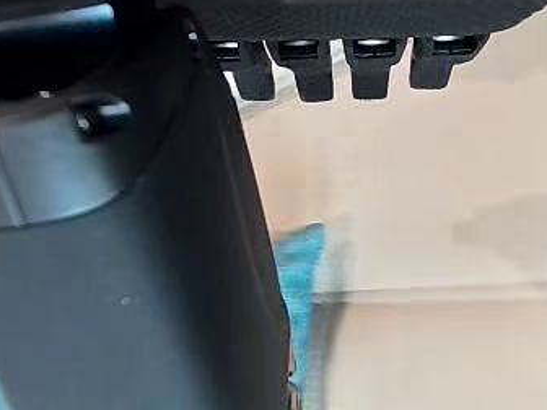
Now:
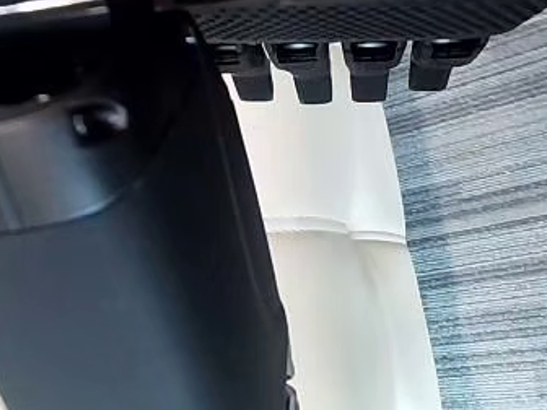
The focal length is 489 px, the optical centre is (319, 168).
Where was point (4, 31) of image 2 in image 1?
on the gripper
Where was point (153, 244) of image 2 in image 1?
on the gripper
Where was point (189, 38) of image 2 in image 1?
on the gripper
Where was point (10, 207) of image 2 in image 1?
on the gripper
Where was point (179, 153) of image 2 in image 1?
on the gripper
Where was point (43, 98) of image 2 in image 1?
on the gripper
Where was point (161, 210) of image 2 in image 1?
on the gripper
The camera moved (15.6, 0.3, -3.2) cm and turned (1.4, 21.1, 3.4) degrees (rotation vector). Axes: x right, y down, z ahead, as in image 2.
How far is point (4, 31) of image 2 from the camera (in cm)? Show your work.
In image 1: it moves with the camera, so can't triangulate
Depth ≈ 5.0 cm
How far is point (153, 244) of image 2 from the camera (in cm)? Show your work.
In image 1: it moves with the camera, so can't triangulate
Depth ≈ 5.1 cm
